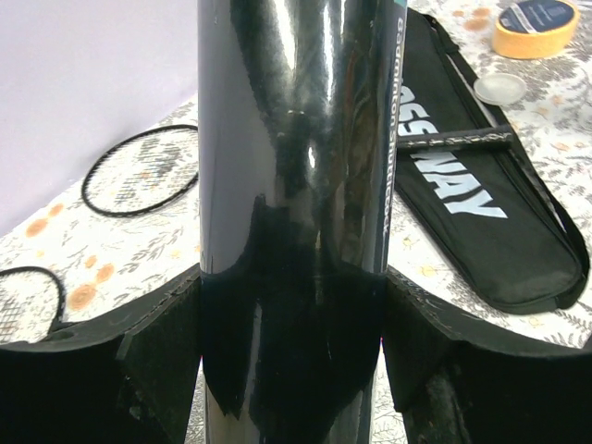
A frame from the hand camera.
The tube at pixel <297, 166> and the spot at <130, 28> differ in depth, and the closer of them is the tube at pixel <297, 166>.
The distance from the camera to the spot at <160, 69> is sixty-six centimetres.
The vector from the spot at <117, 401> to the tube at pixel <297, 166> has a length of seven centimetres.
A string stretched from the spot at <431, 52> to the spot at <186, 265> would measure fifty centimetres.
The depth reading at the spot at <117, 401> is seven centimetres.
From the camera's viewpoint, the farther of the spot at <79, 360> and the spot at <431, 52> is the spot at <431, 52>.
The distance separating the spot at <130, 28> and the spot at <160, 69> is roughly eight centimetres.
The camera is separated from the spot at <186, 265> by forty-six centimetres.
